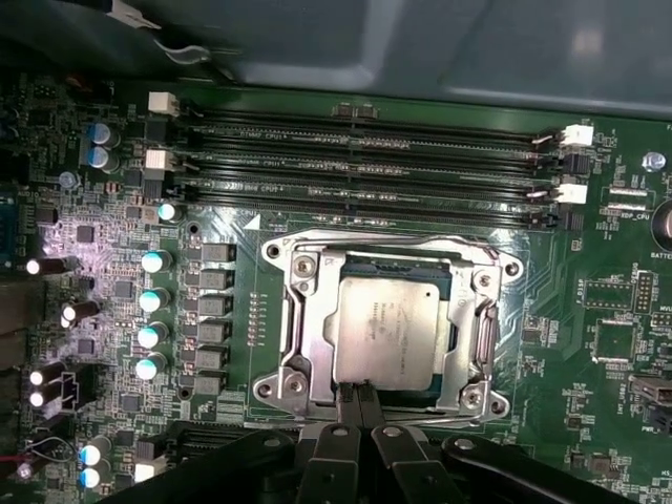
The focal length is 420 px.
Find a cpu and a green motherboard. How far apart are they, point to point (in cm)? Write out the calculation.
Cpu: at (383, 327), depth ≈ 16.0 cm
Green motherboard: at (599, 295), depth ≈ 16.7 cm
Difference across the image ≈ 8.9 cm
Depth difference = 16.7 - 16.0 = 0.7 cm
Straight-line distance = √(difference across the image² + depth difference²) = √(8.9² + 0.7²) = 8.9 cm
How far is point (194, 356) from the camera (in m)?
0.167
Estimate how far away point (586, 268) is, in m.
0.167
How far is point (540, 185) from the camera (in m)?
0.159
